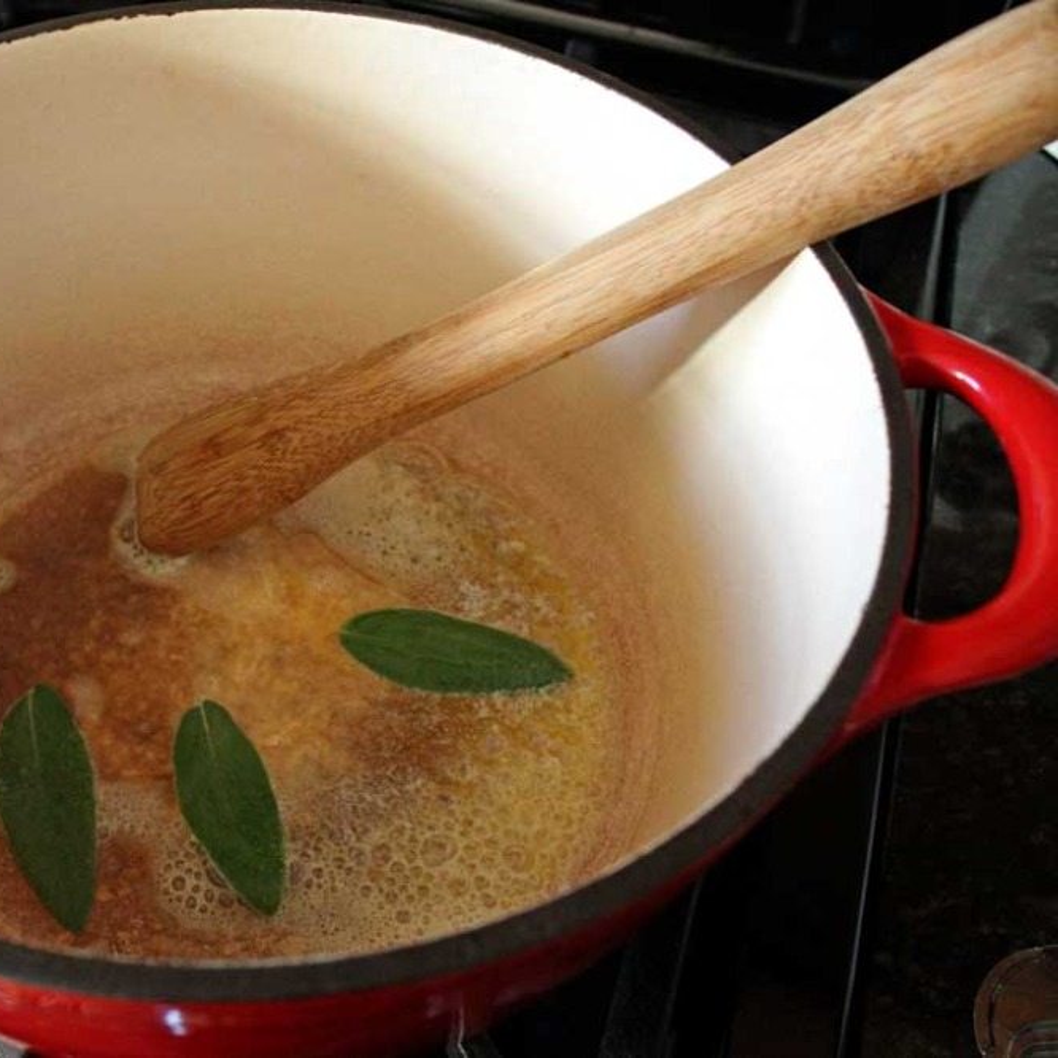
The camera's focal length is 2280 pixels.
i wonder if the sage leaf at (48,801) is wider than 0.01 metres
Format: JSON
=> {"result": true}
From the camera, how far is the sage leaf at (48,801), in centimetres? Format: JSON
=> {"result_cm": 48.8}
